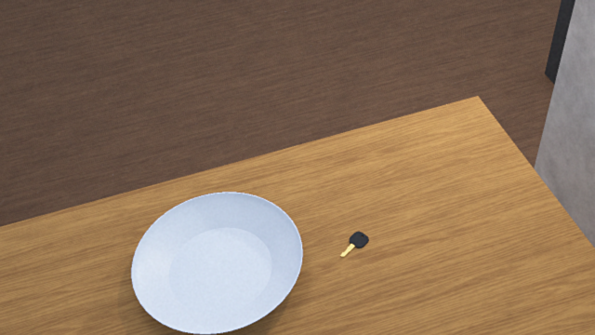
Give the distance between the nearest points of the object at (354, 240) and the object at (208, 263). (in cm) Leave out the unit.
6

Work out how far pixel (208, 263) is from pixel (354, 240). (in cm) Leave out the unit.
23

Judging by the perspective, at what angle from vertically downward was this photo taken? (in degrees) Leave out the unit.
43

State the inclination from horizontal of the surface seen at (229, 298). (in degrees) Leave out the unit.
0

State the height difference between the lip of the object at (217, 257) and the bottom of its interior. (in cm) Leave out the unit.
3

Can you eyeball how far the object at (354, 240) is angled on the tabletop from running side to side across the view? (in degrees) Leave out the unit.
46

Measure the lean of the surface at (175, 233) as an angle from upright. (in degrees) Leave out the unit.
62

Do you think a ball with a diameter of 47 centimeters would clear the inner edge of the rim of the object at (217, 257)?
No.

